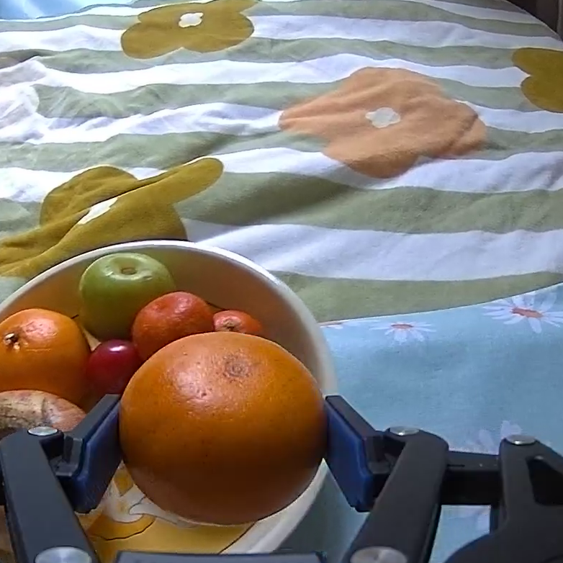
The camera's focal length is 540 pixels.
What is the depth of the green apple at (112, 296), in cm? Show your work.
True span ≈ 4.9 cm
Opposite edges: (85, 326), (150, 258)
Apparent span = sqrt((150 - 85)^2 + (326 - 258)^2) = 94 px
Depth = focal length * true span / apparent span = 540 * 4.9 / 94 = 28.1 cm
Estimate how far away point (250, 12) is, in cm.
95.0
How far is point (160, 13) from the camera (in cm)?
101.2
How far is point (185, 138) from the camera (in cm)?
74.3
